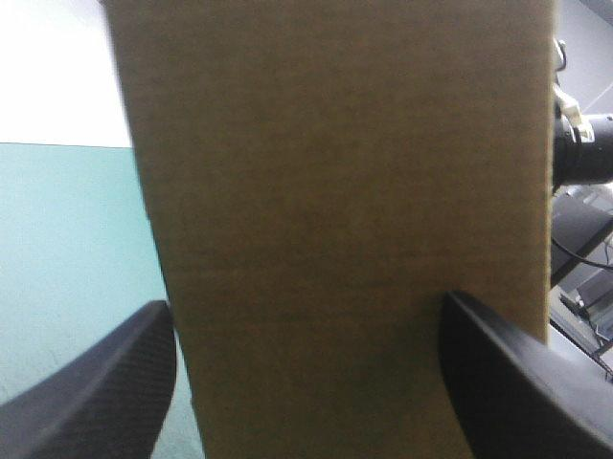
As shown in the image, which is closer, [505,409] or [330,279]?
[505,409]

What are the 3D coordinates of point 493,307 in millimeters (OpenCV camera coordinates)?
(47, 25, 117)

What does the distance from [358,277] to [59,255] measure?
0.46 metres

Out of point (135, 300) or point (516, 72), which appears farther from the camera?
point (135, 300)

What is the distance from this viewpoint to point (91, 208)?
591 millimetres

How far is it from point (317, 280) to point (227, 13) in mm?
66

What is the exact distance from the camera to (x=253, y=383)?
0.422 feet

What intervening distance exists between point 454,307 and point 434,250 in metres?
0.01

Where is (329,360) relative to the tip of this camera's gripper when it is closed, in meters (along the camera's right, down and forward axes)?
(0.006, 0.009, 0.005)

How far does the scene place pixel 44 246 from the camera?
490 mm

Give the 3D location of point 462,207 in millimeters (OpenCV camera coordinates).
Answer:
(38, 0, 112)

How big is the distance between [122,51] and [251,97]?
0.099 feet

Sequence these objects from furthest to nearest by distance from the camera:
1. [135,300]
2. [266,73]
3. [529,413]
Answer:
[135,300] > [266,73] > [529,413]

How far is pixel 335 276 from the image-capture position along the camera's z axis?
11.9 cm

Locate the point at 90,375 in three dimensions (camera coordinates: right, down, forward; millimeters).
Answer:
(-36, 29, 82)

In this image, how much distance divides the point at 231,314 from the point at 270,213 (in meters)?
0.03

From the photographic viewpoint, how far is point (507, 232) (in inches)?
4.43

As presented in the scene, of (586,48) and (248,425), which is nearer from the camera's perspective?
(248,425)

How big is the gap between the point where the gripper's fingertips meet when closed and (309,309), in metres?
0.005

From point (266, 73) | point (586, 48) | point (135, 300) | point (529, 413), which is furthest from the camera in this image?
point (586, 48)

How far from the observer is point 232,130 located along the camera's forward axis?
110 mm

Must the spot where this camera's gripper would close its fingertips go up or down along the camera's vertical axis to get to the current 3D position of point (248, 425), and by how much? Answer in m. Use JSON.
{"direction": "down", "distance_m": 0.030}

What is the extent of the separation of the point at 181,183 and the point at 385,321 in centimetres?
6.2

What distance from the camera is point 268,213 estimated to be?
11.5cm

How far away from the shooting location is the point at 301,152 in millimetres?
110

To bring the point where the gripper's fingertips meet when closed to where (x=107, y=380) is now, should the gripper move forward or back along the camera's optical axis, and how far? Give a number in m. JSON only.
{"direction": "back", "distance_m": 0.038}

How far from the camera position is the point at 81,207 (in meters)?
0.58
